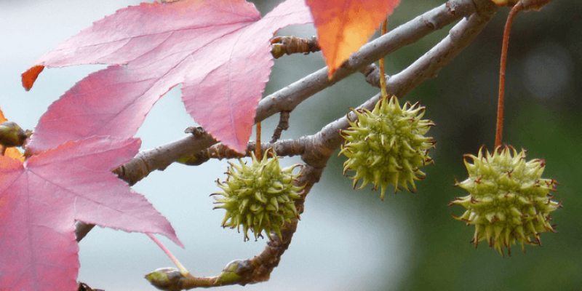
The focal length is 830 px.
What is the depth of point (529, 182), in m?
0.269
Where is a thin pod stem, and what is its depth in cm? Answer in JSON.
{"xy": [383, 64], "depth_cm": 27.0}
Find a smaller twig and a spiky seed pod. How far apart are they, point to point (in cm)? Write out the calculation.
Smaller twig: at (293, 46), depth ≈ 27.9 cm
Spiky seed pod: at (507, 198), depth ≈ 26.5 cm
Offset in the image plane ≈ 8.5 cm
Depth offset = 27.9 - 26.5 = 1.4 cm
Distance = √(offset in the image plane² + depth offset²) = √(8.5² + 1.4²) = 8.6 cm
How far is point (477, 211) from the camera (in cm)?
26.9
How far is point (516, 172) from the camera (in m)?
0.269
